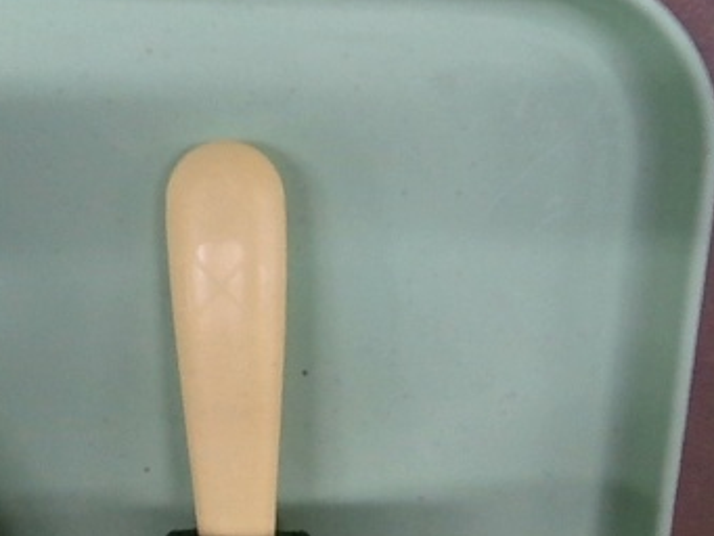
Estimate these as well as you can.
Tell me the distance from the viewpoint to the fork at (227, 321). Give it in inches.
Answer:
The depth is 5.4 inches.
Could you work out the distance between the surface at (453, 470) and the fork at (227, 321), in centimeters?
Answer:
About 5.6 centimeters, straight-line.
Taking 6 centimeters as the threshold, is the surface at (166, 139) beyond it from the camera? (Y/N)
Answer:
Y.
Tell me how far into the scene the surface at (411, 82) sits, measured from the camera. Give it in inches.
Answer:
Roughly 5.8 inches from the viewpoint.
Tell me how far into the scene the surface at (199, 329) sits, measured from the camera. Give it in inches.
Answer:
About 5.4 inches from the camera.
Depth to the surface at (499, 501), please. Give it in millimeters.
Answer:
I'd say 162 millimeters.
